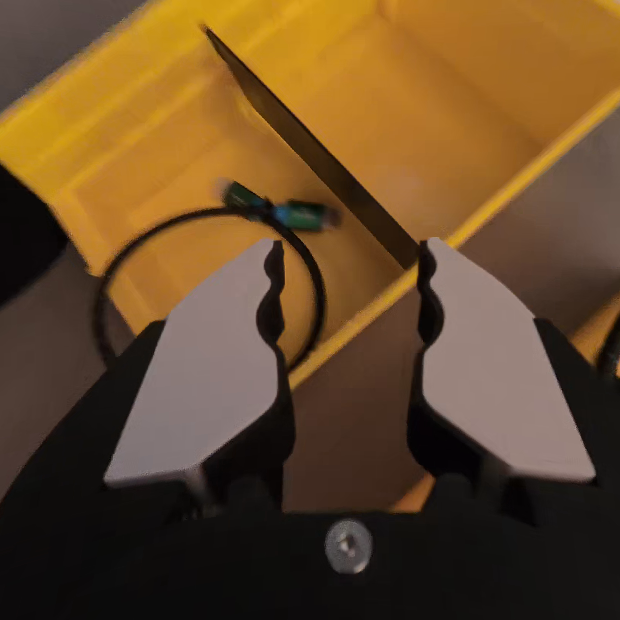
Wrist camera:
- how far is it point (410, 611) to point (402, 231)
Report lengths in millimeters.
- ~170 mm
- Which object, point (505, 130) or point (402, 231), has more distance to the camera?
- point (505, 130)
- Does point (215, 76) or point (182, 243) sit farther from the camera?
- point (182, 243)
- Taking depth into account, what's the distance between point (182, 243) and point (478, 355), in millimeters?
- ~267 mm
